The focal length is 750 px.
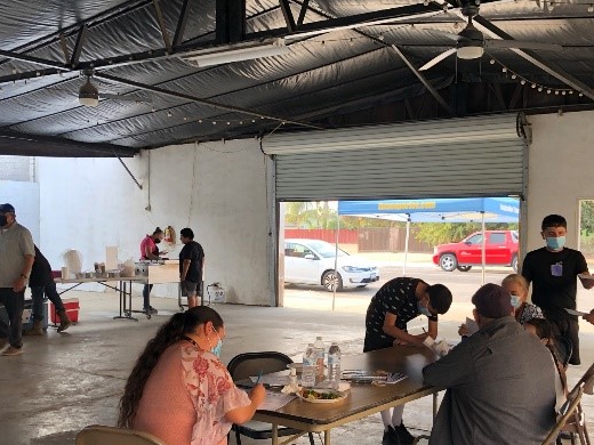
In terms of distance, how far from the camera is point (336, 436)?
5118mm

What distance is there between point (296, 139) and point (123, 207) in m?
5.06

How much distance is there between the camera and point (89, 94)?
8.32 m

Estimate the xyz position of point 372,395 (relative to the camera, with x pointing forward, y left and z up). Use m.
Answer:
(3.33, -0.34, -0.78)

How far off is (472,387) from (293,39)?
4.40 meters

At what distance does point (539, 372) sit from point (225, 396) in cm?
140

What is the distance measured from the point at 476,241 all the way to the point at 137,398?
1605cm

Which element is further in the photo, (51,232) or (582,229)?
(51,232)

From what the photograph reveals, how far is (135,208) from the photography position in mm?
16259

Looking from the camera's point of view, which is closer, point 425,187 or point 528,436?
point 528,436

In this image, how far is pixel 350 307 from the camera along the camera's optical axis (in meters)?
14.0

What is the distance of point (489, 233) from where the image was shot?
664 inches

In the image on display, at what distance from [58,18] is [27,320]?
4.10 meters

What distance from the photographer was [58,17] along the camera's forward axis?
7.68 metres

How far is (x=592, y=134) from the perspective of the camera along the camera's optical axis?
34.1 ft

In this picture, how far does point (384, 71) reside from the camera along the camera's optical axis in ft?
37.0

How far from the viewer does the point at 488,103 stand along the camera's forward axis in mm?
11533

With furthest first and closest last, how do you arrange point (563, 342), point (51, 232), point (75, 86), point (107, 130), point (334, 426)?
point (51, 232) > point (107, 130) > point (75, 86) > point (563, 342) > point (334, 426)

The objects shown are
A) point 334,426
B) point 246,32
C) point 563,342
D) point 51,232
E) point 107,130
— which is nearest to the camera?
point 334,426

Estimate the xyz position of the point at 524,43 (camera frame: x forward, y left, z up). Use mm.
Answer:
(5681, -1707, 1334)

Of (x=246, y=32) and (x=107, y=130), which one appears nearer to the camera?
(x=246, y=32)

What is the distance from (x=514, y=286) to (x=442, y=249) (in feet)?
47.3

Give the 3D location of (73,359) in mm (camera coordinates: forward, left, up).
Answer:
(8060, 2394, -1479)
